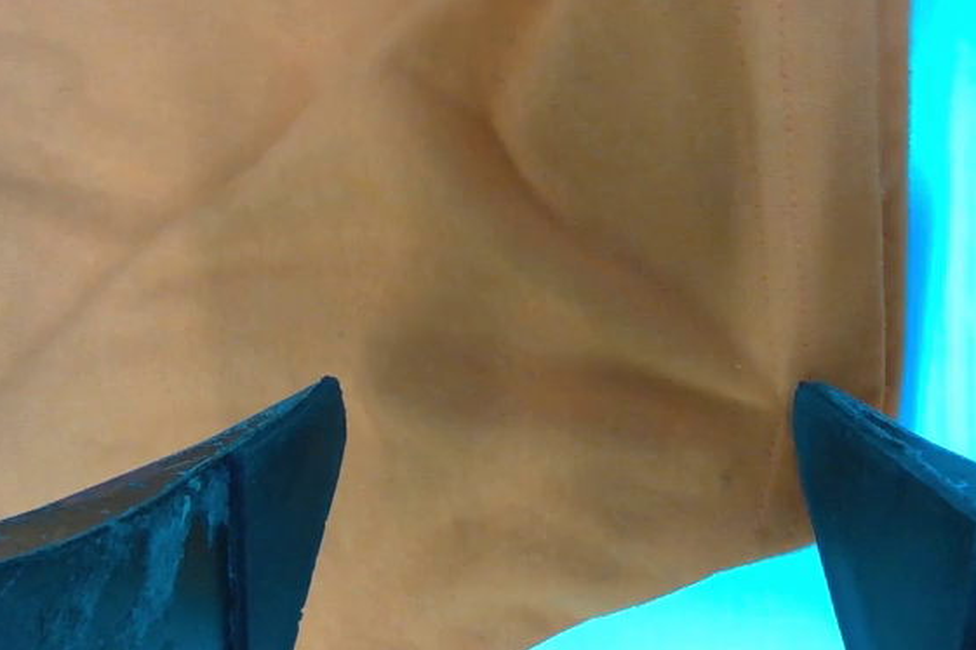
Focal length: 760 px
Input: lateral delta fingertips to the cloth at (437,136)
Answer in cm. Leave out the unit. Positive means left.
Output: +2.7
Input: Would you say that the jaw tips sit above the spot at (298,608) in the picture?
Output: yes
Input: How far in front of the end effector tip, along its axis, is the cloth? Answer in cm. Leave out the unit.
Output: 4.2
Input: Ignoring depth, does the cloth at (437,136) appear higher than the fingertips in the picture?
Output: yes
